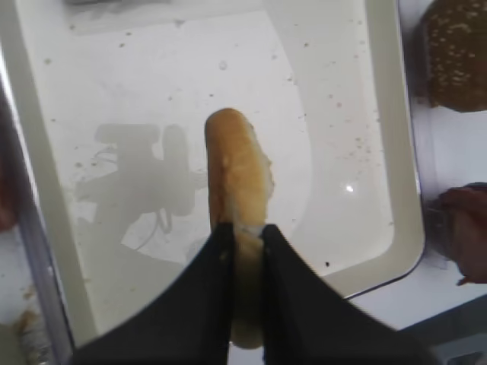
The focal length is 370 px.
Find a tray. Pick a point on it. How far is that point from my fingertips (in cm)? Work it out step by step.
Where the fingertips would meet: at (247, 250), depth ≈ 12.1 cm
Tray: at (116, 106), depth ≈ 23.8 cm
Forward = object depth - fingertip depth = 23.8 - 12.1 = 11.7 cm
Right of the fingertips ≈ -8.3 cm
Down from the fingertips ≈ -6.5 cm
Total distance = √(forward² + right² + down²) = √(11.7² + (-8.3)² + (-6.5)²) = 15.7 cm
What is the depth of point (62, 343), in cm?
23.3
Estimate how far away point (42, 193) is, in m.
0.226
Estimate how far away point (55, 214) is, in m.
0.231
